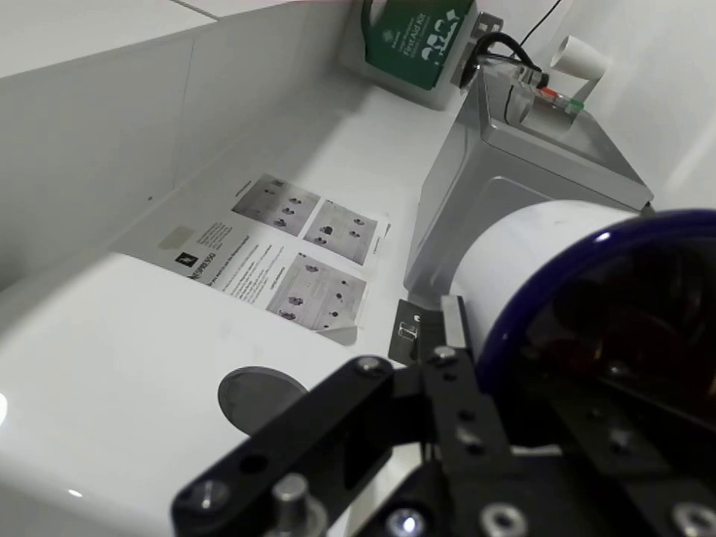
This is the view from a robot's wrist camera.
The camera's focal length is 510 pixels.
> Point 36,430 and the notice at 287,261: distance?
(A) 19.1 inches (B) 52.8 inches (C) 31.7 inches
A
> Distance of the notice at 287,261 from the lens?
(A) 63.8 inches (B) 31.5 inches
B
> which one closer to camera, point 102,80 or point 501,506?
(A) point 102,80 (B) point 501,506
B
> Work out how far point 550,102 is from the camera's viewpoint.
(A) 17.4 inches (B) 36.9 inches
B
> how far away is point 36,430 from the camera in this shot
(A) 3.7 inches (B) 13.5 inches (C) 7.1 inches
B
